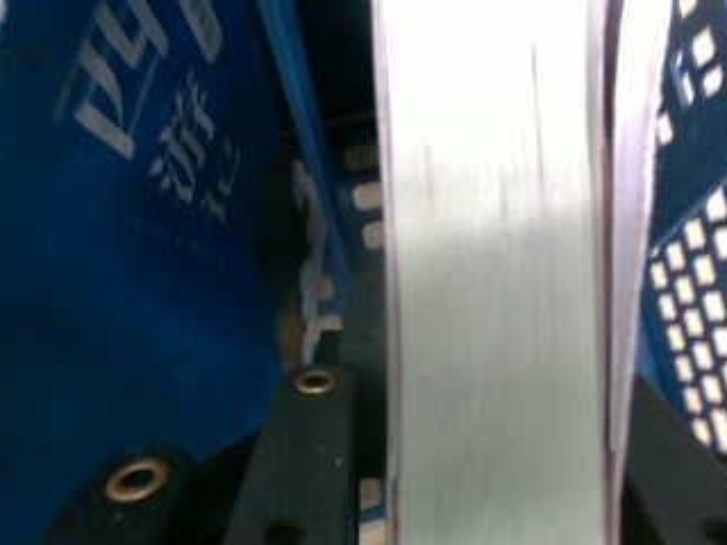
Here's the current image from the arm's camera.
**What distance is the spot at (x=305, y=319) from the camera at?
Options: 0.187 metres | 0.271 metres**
0.271 metres

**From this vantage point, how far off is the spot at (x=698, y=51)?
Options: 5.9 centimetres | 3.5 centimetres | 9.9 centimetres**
9.9 centimetres

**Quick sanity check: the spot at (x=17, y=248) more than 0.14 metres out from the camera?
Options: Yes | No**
No

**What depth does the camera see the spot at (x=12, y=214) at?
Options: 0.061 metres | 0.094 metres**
0.061 metres

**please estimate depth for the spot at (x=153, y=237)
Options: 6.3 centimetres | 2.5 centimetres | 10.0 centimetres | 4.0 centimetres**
10.0 centimetres

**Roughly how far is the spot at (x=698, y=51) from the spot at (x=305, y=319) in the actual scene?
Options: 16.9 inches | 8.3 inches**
8.3 inches

